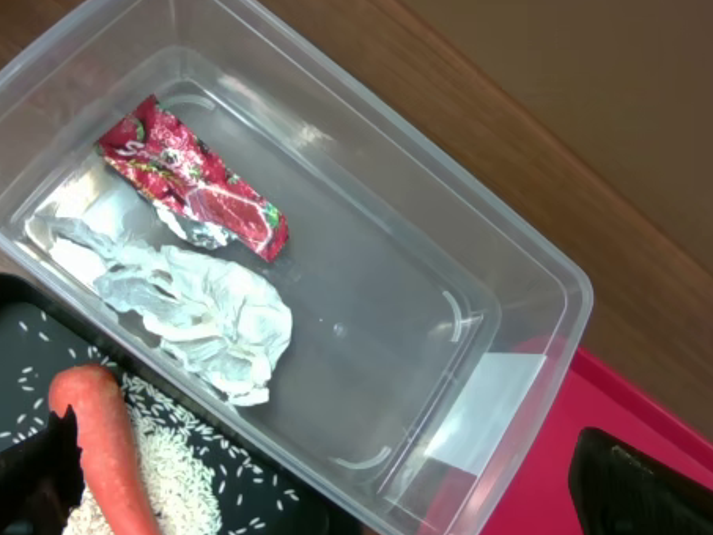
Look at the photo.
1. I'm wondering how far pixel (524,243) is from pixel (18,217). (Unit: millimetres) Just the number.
316
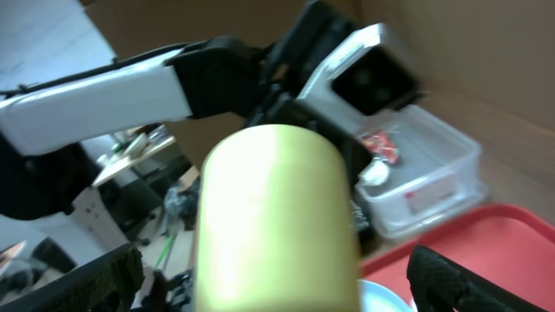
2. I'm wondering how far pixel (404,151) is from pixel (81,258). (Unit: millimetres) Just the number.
619
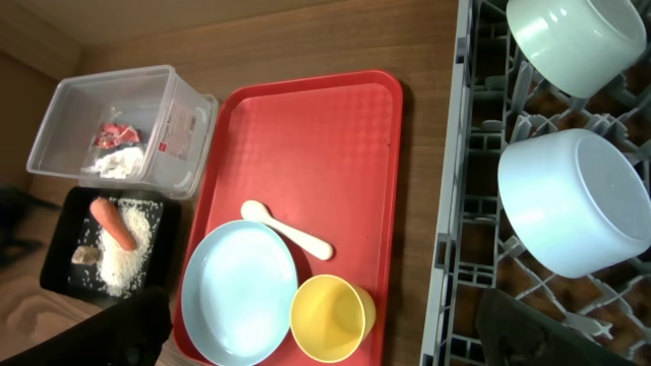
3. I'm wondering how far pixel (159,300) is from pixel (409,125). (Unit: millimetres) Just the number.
376
